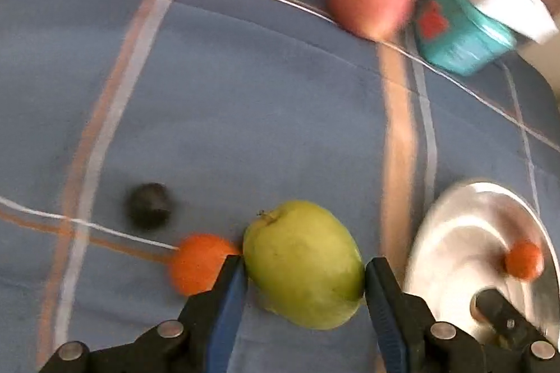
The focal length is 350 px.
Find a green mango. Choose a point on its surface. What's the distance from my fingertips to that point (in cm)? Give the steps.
Where the fingertips would meet: at (300, 261), depth ~ 13.1 cm
Green mango: at (302, 263), depth ~ 10.3 cm
Forward = object depth - fingertip depth = 10.3 - 13.1 = -2.8 cm
Right of the fingertips ~ 0.1 cm
Down from the fingertips ~ -0.7 cm
Distance = sqrt(forward**2 + right**2 + down**2) = sqrt((-2.8)**2 + 0.1**2 + (-0.7)**2) = 2.9 cm
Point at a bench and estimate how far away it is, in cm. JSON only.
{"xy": [15, 93], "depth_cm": 15.5}
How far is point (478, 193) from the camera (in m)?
0.251
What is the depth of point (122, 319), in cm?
14.7
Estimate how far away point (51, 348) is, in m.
0.124
